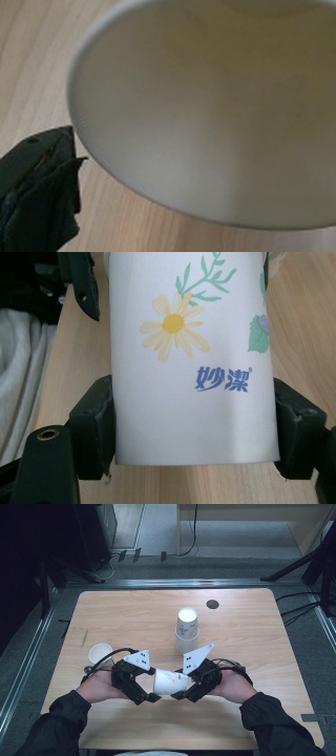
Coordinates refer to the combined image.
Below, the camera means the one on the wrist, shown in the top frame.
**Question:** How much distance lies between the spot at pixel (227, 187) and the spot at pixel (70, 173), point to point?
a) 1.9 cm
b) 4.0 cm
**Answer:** b

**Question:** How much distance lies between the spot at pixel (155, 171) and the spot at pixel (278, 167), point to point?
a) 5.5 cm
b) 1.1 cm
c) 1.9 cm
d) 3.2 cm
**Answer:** d

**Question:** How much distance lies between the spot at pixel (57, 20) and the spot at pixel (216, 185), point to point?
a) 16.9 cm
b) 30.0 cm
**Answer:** a

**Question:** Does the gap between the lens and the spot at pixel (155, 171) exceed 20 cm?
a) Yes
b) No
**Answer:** b

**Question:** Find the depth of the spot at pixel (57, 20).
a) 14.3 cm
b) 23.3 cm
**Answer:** b

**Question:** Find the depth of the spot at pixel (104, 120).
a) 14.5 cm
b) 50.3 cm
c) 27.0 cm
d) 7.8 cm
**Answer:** d

